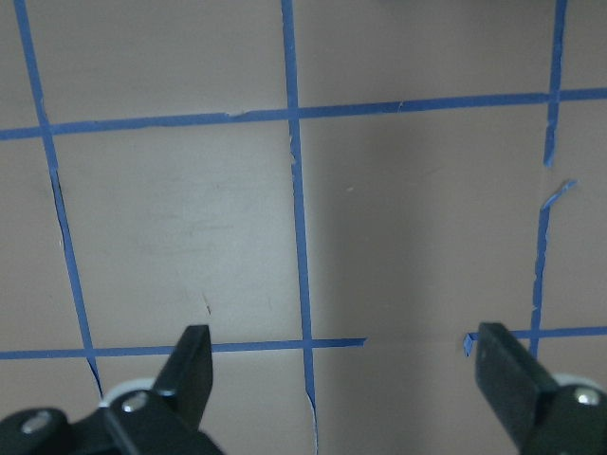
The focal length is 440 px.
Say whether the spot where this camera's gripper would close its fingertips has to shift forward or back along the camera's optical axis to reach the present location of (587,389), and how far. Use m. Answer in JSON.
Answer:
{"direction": "back", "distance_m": 0.061}

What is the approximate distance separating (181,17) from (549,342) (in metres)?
0.486

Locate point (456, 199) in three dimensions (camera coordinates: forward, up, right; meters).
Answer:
(0.431, 0.026, 0.141)

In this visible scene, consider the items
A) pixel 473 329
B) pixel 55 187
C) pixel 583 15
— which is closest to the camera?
pixel 583 15

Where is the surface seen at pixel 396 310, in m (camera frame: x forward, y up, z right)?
(0.461, -0.088, 0.089)

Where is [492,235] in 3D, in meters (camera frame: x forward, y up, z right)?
(0.439, -0.010, 0.180)

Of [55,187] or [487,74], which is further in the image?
[55,187]

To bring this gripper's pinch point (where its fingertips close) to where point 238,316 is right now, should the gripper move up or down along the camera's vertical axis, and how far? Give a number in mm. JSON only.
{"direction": "down", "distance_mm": 56}

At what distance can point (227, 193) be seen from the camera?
432 millimetres

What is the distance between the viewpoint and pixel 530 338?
1.531 feet

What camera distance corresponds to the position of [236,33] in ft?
1.301

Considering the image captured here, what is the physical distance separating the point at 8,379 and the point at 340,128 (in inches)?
18.07

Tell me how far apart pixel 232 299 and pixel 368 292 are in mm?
140

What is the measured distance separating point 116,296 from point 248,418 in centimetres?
19.9

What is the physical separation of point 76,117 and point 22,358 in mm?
276

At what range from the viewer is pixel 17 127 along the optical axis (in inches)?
16.59

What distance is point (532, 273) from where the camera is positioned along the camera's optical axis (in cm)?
44.8

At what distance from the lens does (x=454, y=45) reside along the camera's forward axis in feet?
1.298

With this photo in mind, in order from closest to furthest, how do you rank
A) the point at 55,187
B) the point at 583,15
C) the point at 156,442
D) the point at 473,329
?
the point at 156,442, the point at 583,15, the point at 55,187, the point at 473,329

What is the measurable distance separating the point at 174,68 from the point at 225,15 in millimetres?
66

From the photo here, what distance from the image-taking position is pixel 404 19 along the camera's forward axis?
15.39 inches

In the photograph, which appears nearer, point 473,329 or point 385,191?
point 385,191

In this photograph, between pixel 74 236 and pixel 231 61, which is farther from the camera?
pixel 74 236

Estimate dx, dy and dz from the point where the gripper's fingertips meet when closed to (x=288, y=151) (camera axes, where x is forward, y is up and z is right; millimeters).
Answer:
(262, 110, -33)

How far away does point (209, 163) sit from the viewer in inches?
16.73

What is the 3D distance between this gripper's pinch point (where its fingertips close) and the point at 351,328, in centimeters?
31.8

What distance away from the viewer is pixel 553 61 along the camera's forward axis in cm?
39.7
